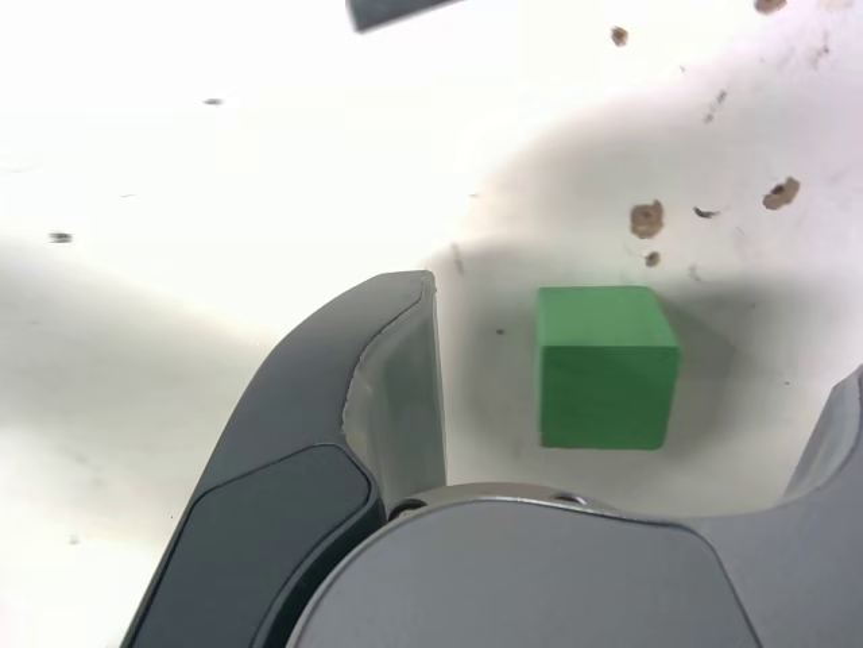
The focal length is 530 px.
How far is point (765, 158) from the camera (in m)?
0.158
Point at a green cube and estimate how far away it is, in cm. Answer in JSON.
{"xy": [607, 343], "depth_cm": 15.3}
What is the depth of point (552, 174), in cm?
16.8
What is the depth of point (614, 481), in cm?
22.9
